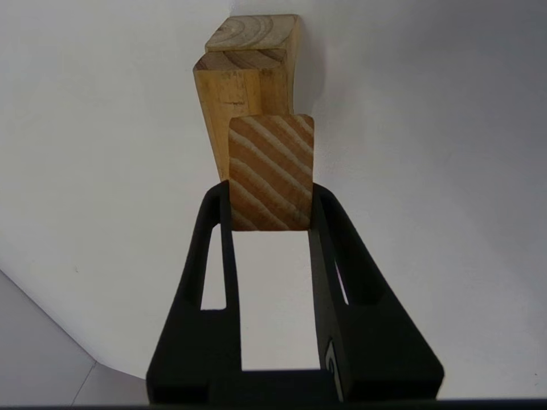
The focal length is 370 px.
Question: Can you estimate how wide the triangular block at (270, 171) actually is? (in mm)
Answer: 24 mm

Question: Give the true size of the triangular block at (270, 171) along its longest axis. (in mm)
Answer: 34 mm

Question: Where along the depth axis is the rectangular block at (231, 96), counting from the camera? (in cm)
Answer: 12.1 cm

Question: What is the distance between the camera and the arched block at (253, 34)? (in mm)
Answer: 130 mm

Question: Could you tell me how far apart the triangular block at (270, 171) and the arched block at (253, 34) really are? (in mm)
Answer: 56 mm

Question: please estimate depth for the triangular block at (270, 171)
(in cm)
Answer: 10.7 cm

